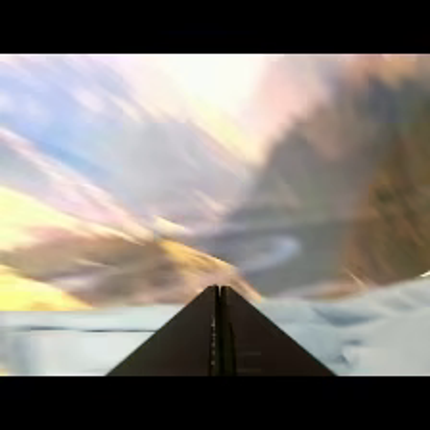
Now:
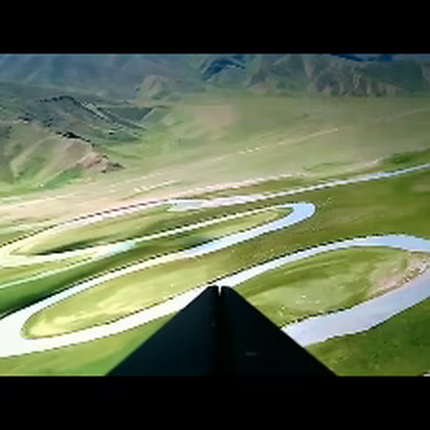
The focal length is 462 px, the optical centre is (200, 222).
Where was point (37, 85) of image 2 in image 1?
out of view
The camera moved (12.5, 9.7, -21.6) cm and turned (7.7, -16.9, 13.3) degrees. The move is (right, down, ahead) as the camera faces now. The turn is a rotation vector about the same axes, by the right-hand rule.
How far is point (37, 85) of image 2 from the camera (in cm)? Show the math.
In image 1: out of view, so can't triangulate
Depth by eye ~ 57.6 cm
